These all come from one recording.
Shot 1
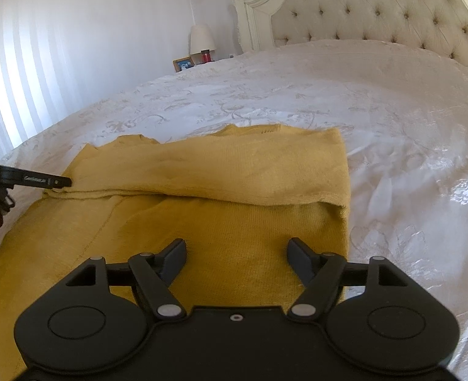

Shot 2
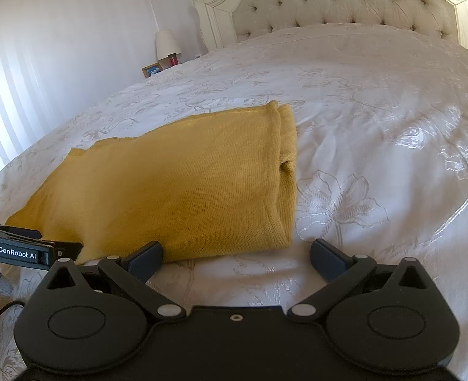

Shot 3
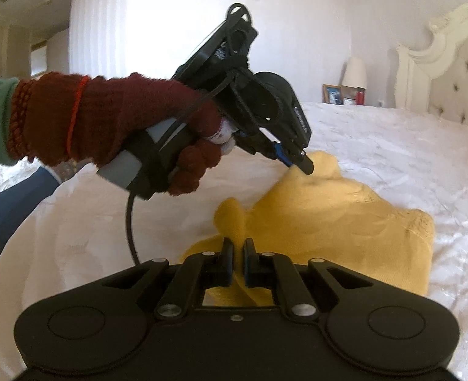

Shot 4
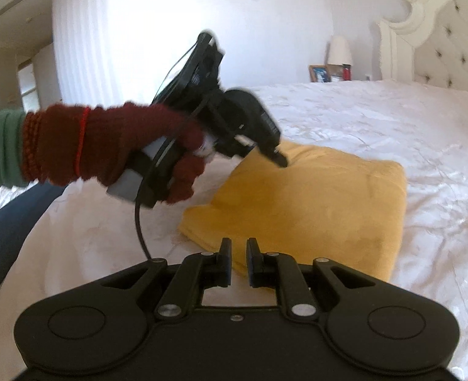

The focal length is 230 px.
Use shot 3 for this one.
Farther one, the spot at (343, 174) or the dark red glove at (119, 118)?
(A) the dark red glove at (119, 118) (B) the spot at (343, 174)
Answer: B
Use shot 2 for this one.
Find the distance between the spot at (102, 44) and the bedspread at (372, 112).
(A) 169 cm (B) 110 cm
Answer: A
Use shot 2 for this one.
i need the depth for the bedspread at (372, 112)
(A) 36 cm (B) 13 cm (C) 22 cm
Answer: C
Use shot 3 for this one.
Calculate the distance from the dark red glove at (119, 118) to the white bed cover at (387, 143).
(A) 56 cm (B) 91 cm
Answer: A
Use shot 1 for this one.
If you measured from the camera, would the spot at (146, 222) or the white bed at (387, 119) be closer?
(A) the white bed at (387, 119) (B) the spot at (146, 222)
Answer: B
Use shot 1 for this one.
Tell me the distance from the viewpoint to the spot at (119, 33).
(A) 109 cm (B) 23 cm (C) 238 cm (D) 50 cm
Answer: A
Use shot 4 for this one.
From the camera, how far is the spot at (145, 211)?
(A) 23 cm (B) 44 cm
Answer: A
